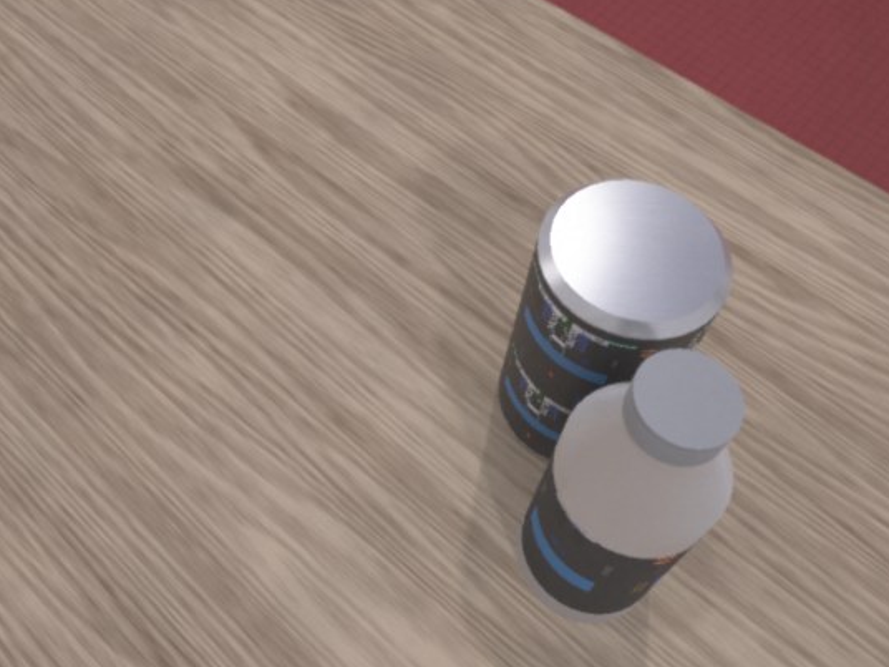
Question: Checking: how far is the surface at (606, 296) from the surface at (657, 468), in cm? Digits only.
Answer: 6.3

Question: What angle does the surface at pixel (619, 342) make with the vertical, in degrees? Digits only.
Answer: 1

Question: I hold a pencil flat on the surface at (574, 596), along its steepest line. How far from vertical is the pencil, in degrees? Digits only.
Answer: 0

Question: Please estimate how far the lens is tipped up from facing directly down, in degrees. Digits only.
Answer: 29

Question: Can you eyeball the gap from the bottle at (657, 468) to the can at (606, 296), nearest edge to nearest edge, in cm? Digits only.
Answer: 0.8

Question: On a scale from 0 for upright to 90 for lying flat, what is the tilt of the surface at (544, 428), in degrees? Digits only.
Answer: 0

